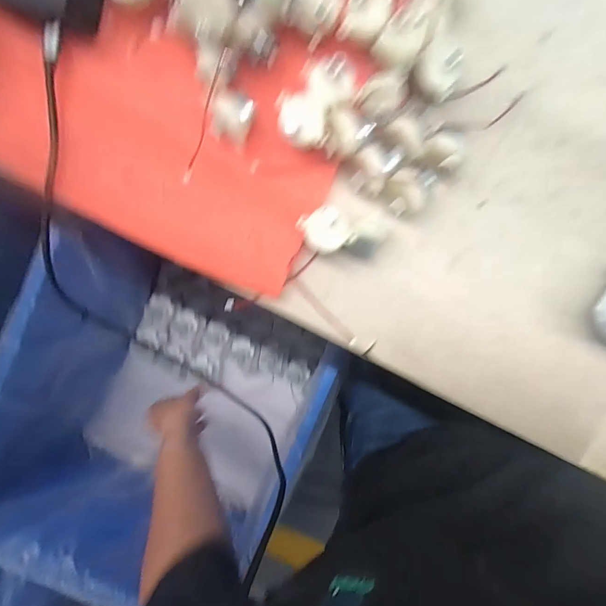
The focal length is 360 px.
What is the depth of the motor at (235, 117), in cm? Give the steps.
Edges: (232, 90), (233, 142)
Actual size ≈ 3.7 cm
Size in pixels = √((233 − 232)² + (142 − 90)²) = 52 px
Depth = focal length × actual size ÷ size in pixels = 360 × 3.7 ÷ 52 = 25.6 cm
